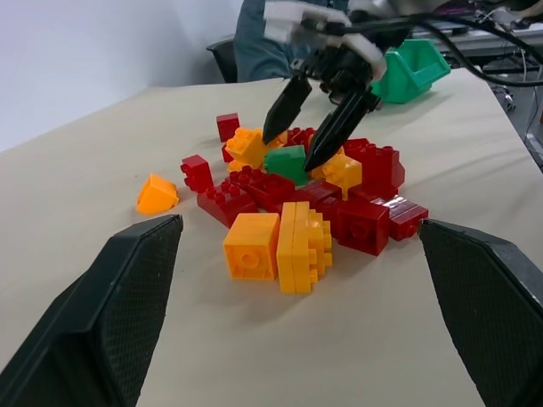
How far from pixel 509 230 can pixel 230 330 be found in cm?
20.9

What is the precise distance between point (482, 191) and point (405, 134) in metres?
0.142

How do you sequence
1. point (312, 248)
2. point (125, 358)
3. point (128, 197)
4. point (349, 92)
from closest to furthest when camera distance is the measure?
point (125, 358)
point (312, 248)
point (349, 92)
point (128, 197)

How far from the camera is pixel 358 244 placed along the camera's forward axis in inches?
9.47

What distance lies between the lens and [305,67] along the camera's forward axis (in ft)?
1.016

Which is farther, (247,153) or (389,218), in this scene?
(247,153)

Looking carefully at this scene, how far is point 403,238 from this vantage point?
0.244 meters

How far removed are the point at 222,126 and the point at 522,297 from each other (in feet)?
1.390

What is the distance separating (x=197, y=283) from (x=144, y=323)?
0.583 feet

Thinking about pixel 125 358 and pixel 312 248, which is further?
pixel 312 248

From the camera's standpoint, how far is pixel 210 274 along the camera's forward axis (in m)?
0.254

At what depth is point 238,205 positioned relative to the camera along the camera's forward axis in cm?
29.2

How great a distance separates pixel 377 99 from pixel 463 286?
249 millimetres

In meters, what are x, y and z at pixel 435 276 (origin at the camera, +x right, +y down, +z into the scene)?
(0.044, 0.020, 0.093)

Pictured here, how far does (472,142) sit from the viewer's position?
381 mm

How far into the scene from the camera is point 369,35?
11.04 inches

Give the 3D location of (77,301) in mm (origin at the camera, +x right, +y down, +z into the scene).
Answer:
(-34, 17, 60)

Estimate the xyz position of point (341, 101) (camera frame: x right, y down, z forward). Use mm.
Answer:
(60, -87, 299)

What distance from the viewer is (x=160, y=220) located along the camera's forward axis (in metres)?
0.095

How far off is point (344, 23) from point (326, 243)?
0.173 metres

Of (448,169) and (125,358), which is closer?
(125,358)

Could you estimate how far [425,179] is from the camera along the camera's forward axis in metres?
0.323

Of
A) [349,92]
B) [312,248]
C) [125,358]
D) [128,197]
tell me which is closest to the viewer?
[125,358]
